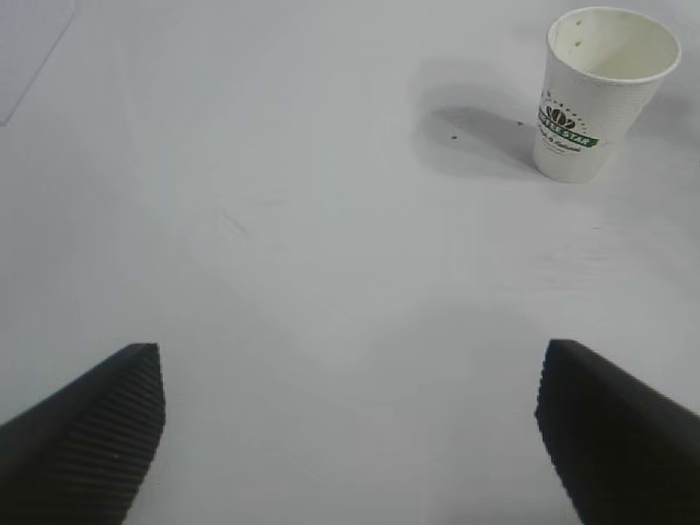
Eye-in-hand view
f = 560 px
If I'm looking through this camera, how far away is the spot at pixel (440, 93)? 0.529 m from the camera.
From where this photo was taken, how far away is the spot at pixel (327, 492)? 0.332 m, roughly.
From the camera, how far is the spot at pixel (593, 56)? The camera is 0.431 m from the spot at pixel (593, 56).
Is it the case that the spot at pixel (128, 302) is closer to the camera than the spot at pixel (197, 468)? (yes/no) No.
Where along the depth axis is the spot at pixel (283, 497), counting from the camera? It's roughly 0.332 m from the lens.
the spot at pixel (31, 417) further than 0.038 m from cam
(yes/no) Yes.
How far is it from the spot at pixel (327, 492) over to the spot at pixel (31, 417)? approx 0.273 m
